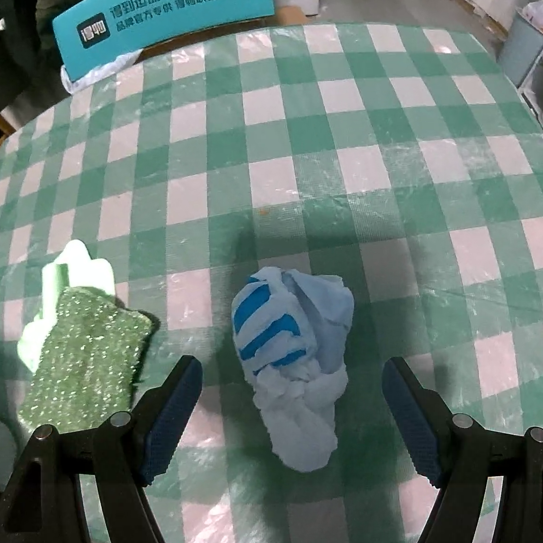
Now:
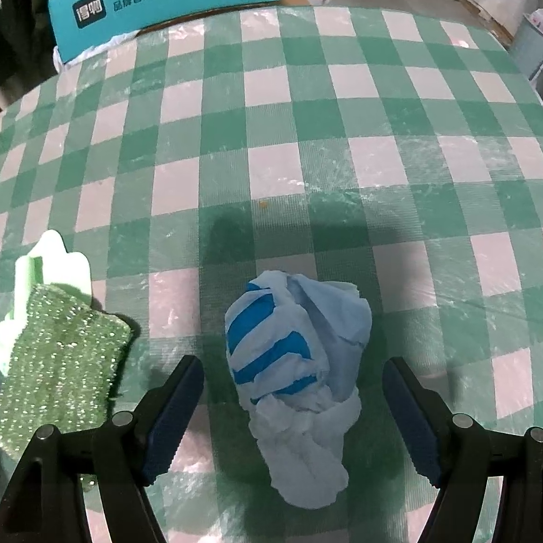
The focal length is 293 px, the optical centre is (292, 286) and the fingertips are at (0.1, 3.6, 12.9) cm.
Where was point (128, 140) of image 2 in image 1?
[141, 158]
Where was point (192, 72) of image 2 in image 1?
[196, 94]
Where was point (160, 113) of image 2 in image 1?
[169, 133]
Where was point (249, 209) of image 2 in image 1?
[251, 216]
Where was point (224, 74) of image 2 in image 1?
[225, 95]
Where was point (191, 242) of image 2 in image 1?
[203, 247]
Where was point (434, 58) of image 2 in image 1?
[417, 67]
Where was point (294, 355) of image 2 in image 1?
[287, 332]
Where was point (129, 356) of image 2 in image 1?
[150, 346]
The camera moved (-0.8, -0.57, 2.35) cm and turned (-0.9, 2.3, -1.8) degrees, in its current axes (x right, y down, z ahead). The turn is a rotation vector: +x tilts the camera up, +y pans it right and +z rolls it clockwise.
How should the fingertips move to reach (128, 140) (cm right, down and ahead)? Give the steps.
In image 1: (141, 158)
Lens distortion: too large to triangulate
Estimated depth ≈ 15.8 cm
Right of the camera ≈ -11.2 cm
Down from the camera ≈ -9.9 cm
Offset = (right, down, depth) − fingertips = (-11.2, -9.9, 15.8) − (0.1, 3.6, 12.9) = (-11.3, -13.5, 2.9) cm
Between the fingers? no
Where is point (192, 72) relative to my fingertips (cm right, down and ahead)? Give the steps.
In image 1: (196, 94)
Lens distortion: too large to triangulate
Estimated depth ≈ 16.3 cm
Right of the camera ≈ -7.4 cm
Down from the camera ≈ -15.7 cm
Offset = (right, down, depth) − fingertips = (-7.4, -15.7, 16.3) − (0.1, 3.6, 12.9) = (-7.5, -19.3, 3.4) cm
Between the fingers? no
